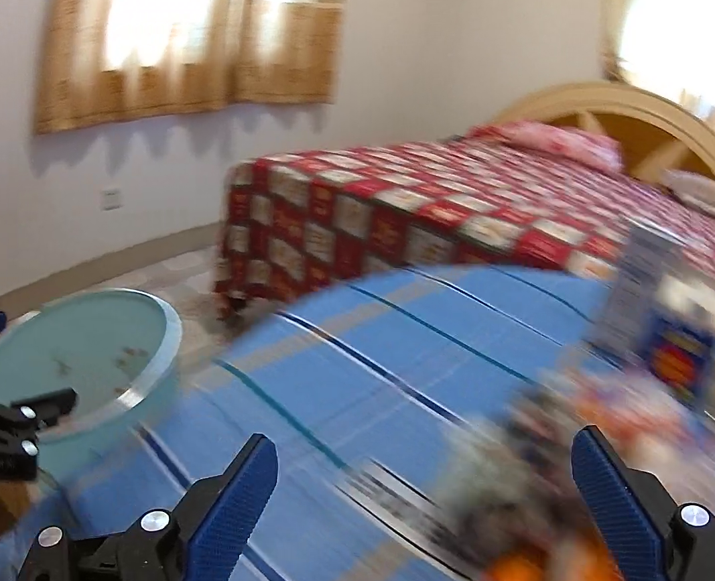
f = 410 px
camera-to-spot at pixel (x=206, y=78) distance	1.57m
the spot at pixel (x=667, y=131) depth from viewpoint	1.75m
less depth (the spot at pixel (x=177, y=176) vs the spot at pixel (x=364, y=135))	the spot at pixel (x=177, y=176)
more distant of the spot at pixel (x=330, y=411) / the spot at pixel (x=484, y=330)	the spot at pixel (x=484, y=330)
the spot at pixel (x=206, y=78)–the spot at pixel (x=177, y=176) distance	0.47m
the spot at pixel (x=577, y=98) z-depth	2.08m
